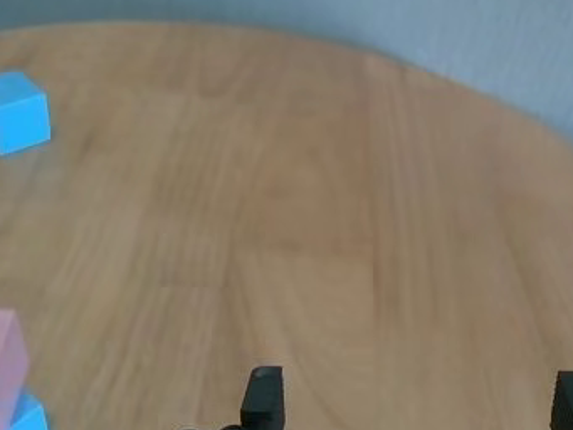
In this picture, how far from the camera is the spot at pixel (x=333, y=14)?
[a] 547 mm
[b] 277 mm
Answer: [a]
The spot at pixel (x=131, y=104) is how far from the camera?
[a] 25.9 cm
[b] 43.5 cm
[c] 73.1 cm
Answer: [b]
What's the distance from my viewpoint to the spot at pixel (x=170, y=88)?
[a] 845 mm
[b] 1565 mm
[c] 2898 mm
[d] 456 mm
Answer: [d]
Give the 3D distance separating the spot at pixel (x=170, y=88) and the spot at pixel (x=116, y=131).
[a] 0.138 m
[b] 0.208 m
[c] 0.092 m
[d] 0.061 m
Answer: [d]
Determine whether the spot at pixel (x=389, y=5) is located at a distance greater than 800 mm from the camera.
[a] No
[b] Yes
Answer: [a]
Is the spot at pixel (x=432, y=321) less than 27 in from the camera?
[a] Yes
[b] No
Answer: [a]
